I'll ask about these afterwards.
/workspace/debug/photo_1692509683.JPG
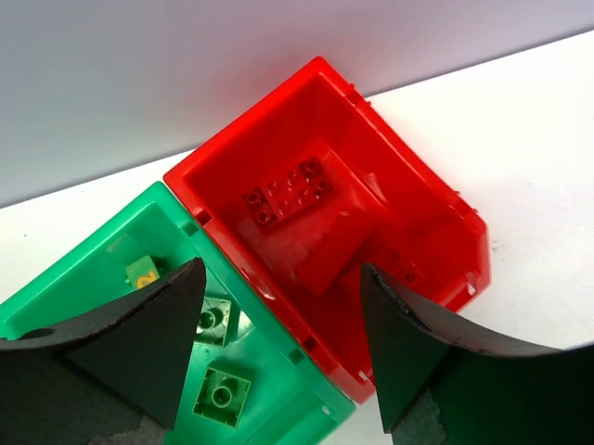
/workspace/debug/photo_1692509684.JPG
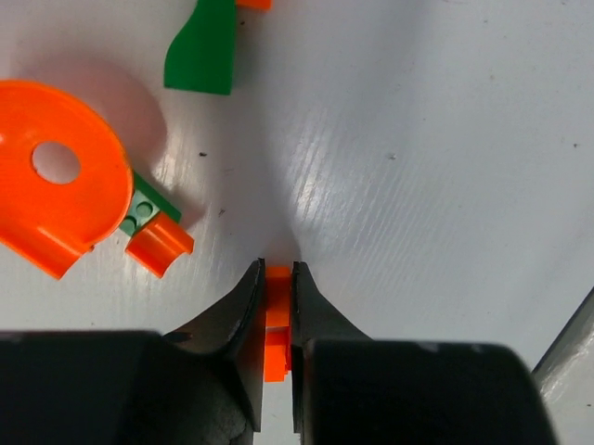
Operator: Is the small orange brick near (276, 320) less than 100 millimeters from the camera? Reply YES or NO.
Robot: NO
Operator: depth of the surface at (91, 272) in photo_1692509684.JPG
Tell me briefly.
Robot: Looks like 142 millimeters.
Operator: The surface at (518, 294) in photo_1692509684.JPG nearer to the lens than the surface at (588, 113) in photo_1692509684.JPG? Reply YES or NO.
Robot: NO
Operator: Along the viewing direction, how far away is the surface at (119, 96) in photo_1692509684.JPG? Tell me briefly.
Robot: 115 millimeters from the camera.
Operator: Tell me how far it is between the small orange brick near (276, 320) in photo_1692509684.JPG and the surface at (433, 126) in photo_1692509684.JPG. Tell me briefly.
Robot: About 95 millimeters, straight-line.
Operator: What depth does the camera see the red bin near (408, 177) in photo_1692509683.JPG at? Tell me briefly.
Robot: Estimated at 213 millimeters.
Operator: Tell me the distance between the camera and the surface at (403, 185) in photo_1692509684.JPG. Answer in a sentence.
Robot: The depth is 144 millimeters.
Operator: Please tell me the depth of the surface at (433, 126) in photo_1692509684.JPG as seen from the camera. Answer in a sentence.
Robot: It's 135 millimeters away.
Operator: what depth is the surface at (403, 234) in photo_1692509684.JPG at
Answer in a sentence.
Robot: It's about 155 millimeters away.
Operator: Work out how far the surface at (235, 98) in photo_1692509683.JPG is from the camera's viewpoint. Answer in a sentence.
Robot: Its depth is about 237 millimeters.
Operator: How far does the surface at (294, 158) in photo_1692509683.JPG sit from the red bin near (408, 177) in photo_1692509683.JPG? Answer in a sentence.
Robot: The distance is about 93 millimeters.
